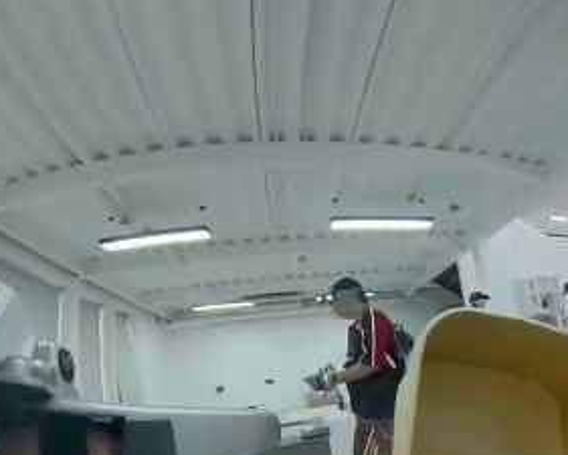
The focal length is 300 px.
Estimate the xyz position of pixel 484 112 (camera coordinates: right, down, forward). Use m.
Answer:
(1.479, -1.022, 2.112)

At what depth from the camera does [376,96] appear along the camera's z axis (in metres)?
2.13

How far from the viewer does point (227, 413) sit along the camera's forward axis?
0.415 ft

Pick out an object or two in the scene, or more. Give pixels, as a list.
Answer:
- container (518,409)

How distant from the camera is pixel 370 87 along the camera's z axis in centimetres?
207.5

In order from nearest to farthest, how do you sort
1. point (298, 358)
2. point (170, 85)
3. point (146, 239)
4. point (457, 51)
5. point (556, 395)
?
point (556, 395)
point (457, 51)
point (170, 85)
point (146, 239)
point (298, 358)

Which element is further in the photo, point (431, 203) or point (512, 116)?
point (431, 203)

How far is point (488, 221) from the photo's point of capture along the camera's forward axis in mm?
3431

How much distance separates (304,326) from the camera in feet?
17.20

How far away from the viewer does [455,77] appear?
74.58 inches

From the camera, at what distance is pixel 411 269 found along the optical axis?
4.54 meters

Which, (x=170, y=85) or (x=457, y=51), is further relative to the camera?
(x=170, y=85)

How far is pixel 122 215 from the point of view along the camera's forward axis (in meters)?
3.34

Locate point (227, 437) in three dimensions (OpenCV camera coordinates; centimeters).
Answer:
(-3.2, 8.9, 12.0)

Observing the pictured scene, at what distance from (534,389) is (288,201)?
10.661 feet

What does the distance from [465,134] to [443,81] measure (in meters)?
0.65

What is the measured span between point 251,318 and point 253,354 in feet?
2.12

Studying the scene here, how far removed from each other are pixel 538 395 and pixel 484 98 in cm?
255.0
